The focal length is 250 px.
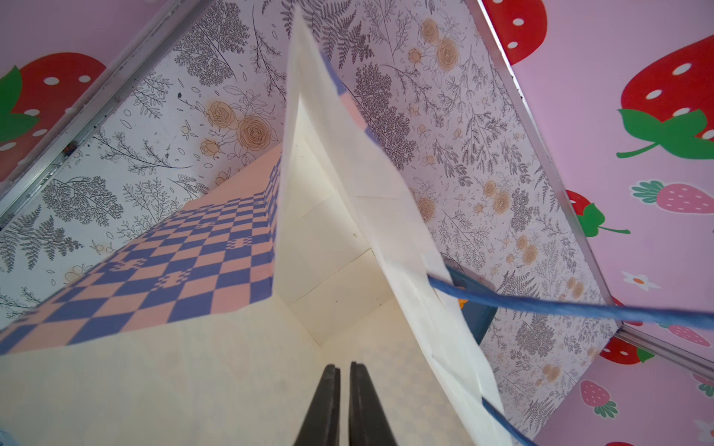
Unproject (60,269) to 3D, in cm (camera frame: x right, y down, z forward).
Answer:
(-32.6, 4.0, 28.2)

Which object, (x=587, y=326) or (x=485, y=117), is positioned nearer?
(x=485, y=117)

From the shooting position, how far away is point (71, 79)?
259 millimetres

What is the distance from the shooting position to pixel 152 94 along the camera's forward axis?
0.903 ft

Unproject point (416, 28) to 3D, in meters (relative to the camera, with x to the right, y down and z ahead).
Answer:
(0.094, -0.264, 0.346)

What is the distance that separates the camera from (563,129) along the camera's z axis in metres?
0.431

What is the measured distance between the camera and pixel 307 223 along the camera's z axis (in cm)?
35.5

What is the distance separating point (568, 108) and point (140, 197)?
0.623 meters

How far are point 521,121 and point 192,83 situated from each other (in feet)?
1.653

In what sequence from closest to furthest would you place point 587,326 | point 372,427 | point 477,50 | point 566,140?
1. point 372,427
2. point 477,50
3. point 566,140
4. point 587,326

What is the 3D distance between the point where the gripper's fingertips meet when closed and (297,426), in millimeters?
225

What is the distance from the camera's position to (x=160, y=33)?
276 millimetres

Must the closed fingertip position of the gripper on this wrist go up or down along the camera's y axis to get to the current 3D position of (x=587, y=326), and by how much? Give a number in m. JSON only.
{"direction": "down", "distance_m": 0.172}

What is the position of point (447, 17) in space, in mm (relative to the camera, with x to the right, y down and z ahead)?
(142, -287, 356)

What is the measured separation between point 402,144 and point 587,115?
295 mm

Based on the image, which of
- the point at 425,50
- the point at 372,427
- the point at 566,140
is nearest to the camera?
the point at 372,427

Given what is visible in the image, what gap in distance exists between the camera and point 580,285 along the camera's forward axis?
0.580 m

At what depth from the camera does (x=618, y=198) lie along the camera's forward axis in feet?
1.471

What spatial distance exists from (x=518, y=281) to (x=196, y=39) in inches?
25.23

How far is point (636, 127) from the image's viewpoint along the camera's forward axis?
355 mm

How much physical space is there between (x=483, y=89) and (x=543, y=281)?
0.400 meters

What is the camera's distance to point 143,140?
0.922ft

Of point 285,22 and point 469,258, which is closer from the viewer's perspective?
point 285,22

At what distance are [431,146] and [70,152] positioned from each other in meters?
0.447

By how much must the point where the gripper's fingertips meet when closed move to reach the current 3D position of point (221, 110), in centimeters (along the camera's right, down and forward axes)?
(-15.2, -18.5, 20.2)

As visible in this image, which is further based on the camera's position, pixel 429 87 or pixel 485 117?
pixel 485 117

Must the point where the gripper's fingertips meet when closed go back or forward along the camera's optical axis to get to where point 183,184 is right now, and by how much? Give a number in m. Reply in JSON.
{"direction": "forward", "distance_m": 0.206}
